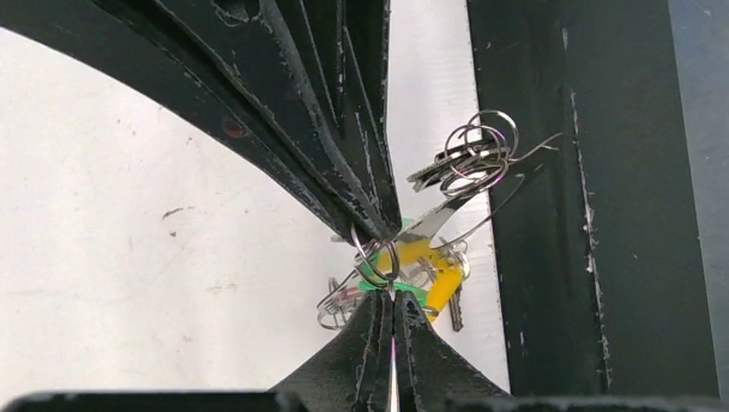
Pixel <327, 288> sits 36.3 cm from the camera.
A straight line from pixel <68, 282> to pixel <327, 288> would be 20.6 cm long.
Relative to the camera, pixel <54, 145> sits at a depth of 42.4 cm.
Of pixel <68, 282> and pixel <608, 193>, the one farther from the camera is pixel <68, 282>.
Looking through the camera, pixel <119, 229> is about 40.4 cm away.
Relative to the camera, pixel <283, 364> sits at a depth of 36.5 cm.
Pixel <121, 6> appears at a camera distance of 9.1 cm.
